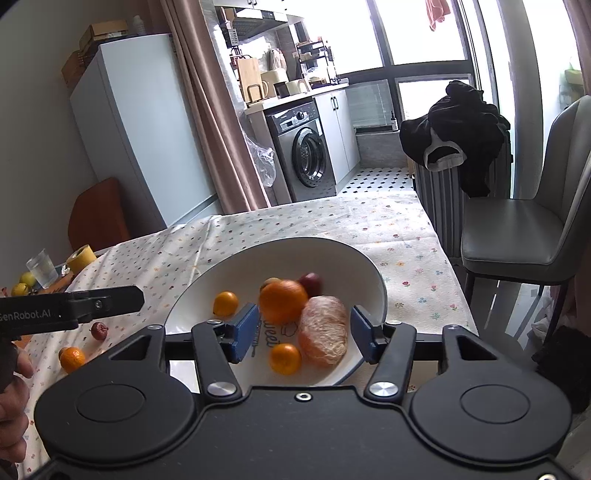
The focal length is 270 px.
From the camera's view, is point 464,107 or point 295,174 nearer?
point 464,107

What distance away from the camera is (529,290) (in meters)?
1.00

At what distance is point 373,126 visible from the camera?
251.1 centimetres

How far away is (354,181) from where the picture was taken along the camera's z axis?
95.98 inches

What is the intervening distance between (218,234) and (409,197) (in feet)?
1.07

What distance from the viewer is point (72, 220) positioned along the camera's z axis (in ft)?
3.36

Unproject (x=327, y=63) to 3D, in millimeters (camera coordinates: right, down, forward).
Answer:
(230, -1705, 2201)

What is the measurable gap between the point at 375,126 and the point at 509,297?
2081 millimetres

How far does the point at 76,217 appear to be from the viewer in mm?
1024

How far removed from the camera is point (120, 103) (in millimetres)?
776

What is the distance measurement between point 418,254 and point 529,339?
1053 mm

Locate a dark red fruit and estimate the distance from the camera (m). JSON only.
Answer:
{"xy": [99, 331], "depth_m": 0.282}

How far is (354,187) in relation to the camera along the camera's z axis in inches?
91.86

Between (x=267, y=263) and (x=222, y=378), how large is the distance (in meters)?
0.24

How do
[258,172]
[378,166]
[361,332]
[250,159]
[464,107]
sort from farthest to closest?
[378,166] > [258,172] > [250,159] > [464,107] > [361,332]

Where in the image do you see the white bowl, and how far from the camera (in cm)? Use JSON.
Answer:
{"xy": [369, 266], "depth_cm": 23.5}

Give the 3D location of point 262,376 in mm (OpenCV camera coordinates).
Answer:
(-33, 107, 202)

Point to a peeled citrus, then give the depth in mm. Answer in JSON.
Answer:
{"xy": [323, 336], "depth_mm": 203}

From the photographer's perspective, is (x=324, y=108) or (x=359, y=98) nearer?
(x=324, y=108)

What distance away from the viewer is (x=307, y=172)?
6.099 ft
